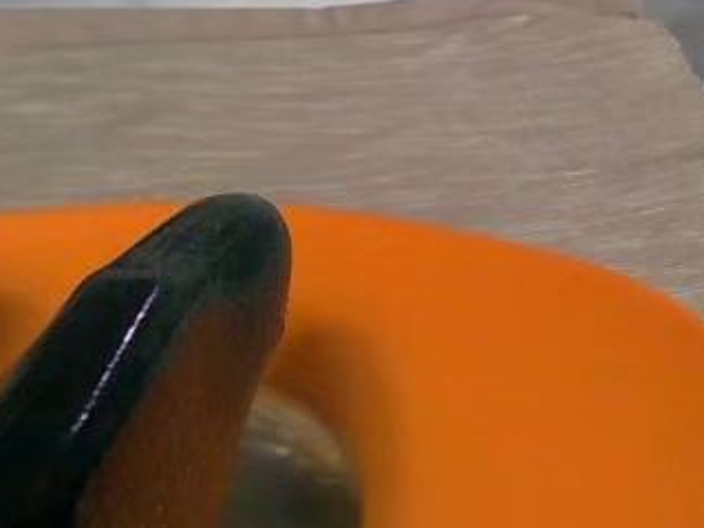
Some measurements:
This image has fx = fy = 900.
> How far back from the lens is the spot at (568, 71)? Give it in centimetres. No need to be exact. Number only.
29
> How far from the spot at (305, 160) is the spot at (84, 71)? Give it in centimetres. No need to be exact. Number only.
8
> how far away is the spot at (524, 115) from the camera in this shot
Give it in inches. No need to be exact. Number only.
11
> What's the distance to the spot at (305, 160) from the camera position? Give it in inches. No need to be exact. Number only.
10
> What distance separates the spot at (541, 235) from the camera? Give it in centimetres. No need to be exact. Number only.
24
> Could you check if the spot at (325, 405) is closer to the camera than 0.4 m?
Yes.
